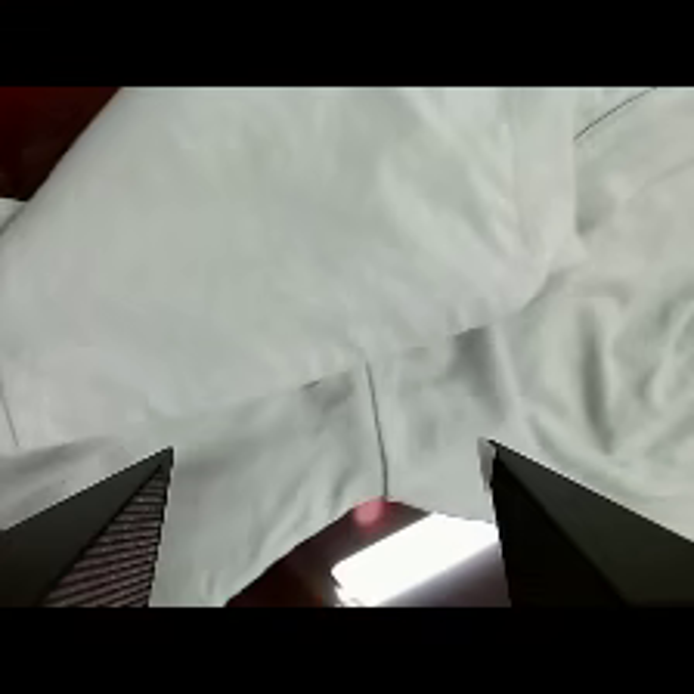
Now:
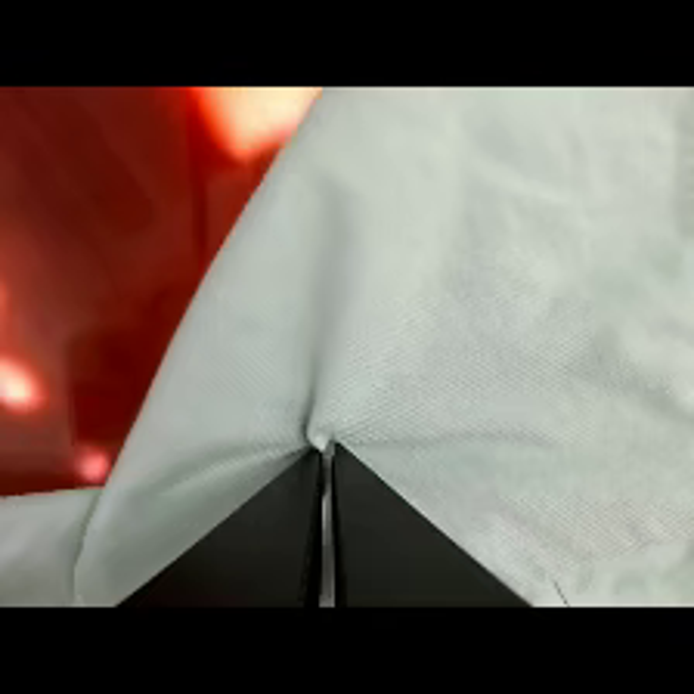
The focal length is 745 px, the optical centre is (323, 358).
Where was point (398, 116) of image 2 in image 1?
out of view
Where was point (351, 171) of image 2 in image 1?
out of view
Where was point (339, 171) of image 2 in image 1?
out of view
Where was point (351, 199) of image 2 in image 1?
out of view
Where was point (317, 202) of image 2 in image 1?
out of view
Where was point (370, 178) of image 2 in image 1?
out of view
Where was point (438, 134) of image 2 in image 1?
out of view
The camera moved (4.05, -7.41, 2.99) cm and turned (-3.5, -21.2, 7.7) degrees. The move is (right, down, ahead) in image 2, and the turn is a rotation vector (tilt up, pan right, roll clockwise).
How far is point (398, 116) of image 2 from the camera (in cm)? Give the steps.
Same point in image 1: out of view, so can't triangulate
Depth by eye ≈ 14.5 cm
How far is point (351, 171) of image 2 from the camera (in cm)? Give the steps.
Same point in image 1: out of view, so can't triangulate
Depth by eye ≈ 14.3 cm
